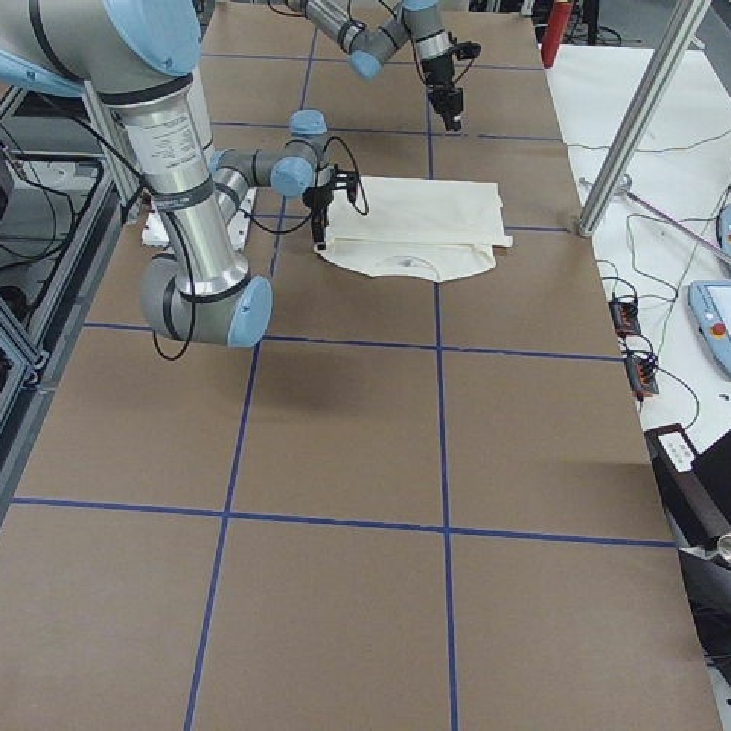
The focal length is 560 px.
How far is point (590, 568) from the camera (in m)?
0.969
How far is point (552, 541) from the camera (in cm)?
99.8
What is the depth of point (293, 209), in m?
1.502
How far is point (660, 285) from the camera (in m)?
1.489
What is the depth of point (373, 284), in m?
1.345
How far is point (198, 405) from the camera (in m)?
1.152
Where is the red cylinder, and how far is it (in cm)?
(558, 23), 199.2 cm
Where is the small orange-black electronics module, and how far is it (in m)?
(623, 314), 1.384 m
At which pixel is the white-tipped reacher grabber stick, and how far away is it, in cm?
(670, 220), 159.0 cm
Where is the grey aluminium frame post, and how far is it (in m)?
(683, 26), 1.022 m
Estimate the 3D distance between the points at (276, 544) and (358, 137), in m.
1.222
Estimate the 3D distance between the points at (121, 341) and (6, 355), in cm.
105.3
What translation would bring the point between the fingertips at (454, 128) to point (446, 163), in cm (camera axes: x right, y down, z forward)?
1.5, 3.1, 17.4
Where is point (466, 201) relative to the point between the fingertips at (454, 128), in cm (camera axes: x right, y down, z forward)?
4.6, 17.1, 6.3
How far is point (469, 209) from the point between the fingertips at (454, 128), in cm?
20.8
